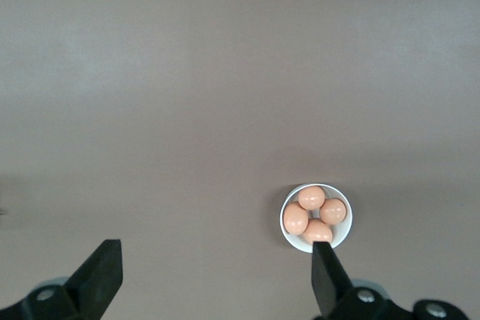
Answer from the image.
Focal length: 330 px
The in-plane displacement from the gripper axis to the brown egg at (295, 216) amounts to 10.3 cm to the right and 12.2 cm down.
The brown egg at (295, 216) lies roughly 38.6 cm from the fingertips.
